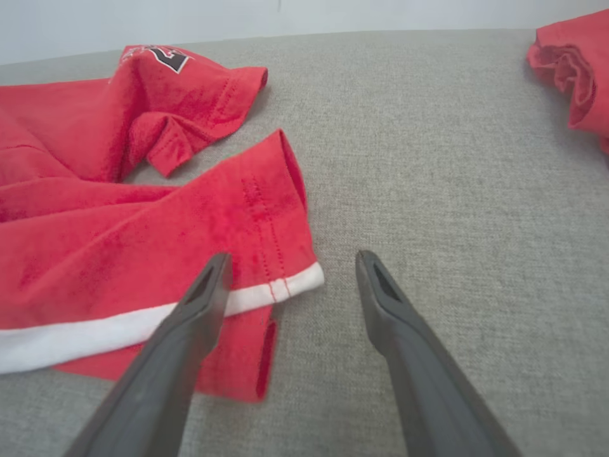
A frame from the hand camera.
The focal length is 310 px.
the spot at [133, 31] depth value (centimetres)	53.5
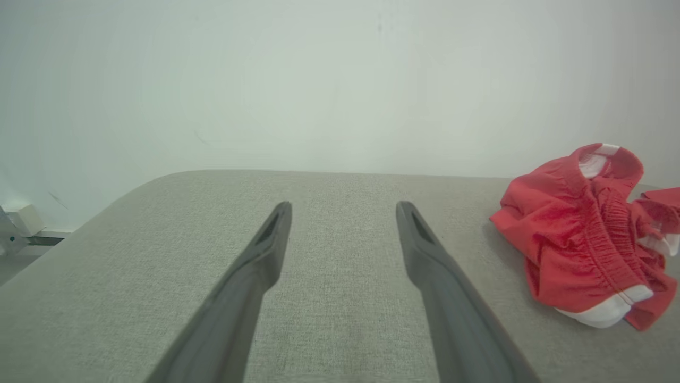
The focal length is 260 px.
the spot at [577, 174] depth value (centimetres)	24.1
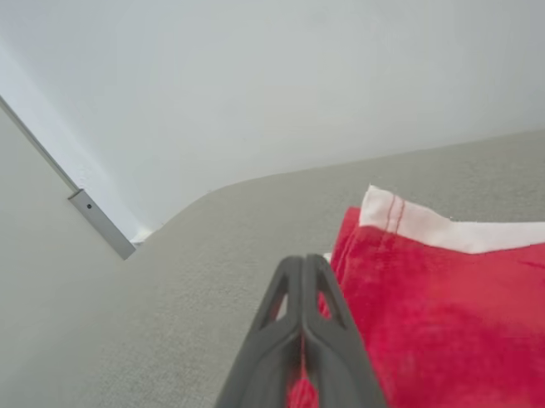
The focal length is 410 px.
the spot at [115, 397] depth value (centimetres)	30.6
